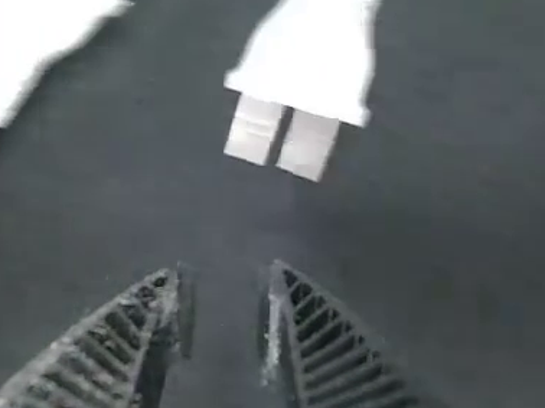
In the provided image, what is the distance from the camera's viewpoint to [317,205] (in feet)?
0.509

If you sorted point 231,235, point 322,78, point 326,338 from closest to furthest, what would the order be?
point 326,338, point 322,78, point 231,235

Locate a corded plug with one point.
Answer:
(28,2)

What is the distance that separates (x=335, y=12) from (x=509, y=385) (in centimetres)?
10.2

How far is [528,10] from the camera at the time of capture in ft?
0.465

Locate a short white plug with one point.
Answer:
[317, 25]

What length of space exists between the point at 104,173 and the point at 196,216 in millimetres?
24

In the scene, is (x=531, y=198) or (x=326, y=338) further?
(x=531, y=198)

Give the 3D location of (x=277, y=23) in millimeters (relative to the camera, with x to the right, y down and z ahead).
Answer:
(1, -39, 141)

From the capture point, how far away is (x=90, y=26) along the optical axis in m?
0.142

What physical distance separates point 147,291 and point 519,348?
0.097 metres

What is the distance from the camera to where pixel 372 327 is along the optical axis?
0.539 feet

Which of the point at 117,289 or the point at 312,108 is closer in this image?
the point at 312,108

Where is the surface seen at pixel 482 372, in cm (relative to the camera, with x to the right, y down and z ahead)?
(5.2, 4.2, 16.7)

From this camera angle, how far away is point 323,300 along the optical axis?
4.70 inches

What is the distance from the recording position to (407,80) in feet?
0.480

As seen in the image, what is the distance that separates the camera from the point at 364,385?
0.097 m

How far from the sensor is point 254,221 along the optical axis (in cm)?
15.7
